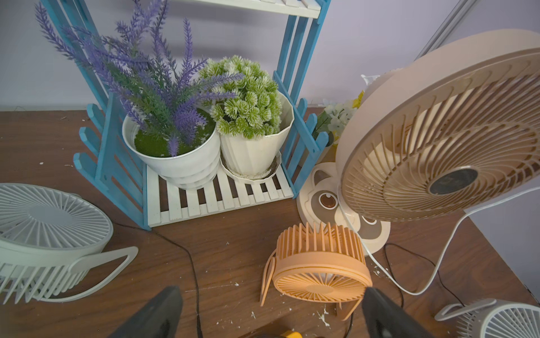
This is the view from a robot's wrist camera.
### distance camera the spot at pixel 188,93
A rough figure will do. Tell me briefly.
Estimated at 22 cm.

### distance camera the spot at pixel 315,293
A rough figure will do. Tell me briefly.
Estimated at 27 cm.

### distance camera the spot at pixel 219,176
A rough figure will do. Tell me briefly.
Estimated at 36 cm.

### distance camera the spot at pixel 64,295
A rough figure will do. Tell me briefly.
Estimated at 26 cm.

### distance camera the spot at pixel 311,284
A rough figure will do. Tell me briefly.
Estimated at 24 cm.

